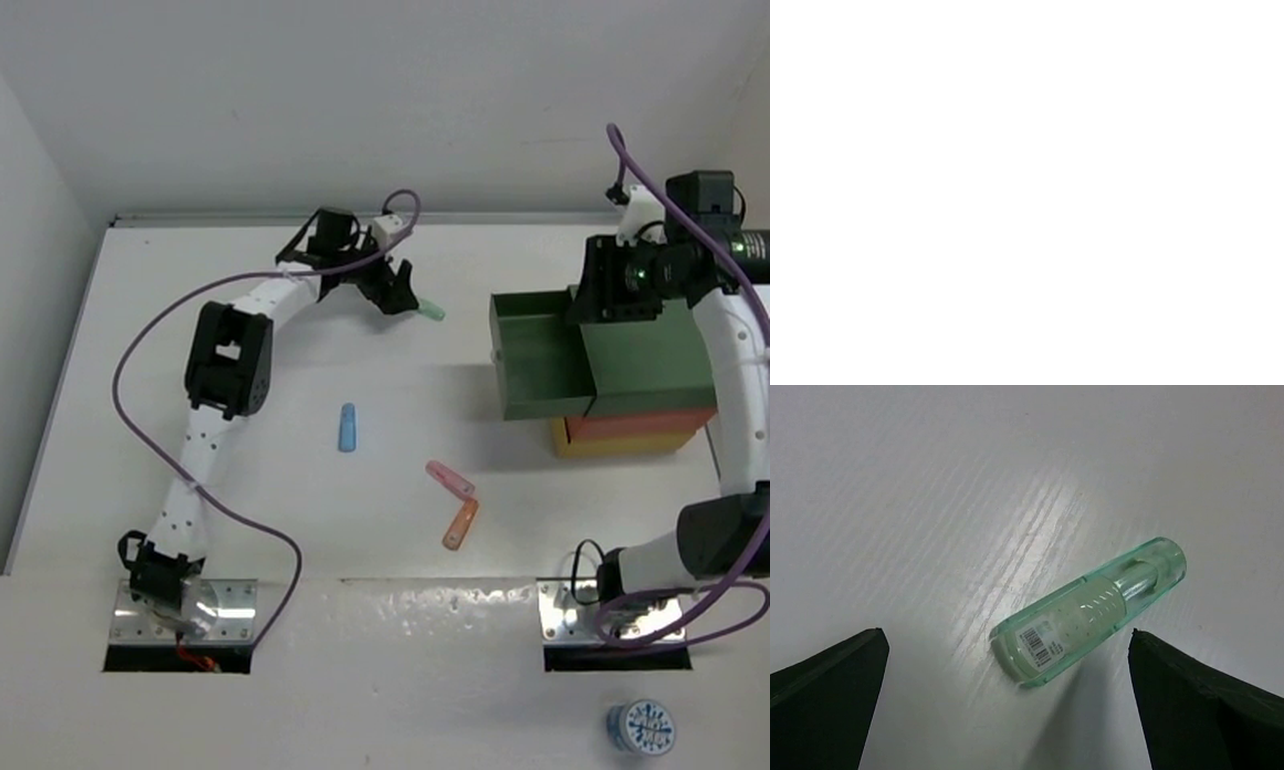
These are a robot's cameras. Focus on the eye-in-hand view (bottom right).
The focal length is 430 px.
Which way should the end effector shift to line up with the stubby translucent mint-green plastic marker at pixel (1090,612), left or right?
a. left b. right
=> b.
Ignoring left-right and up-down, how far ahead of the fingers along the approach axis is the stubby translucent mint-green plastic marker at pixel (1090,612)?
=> 14 mm
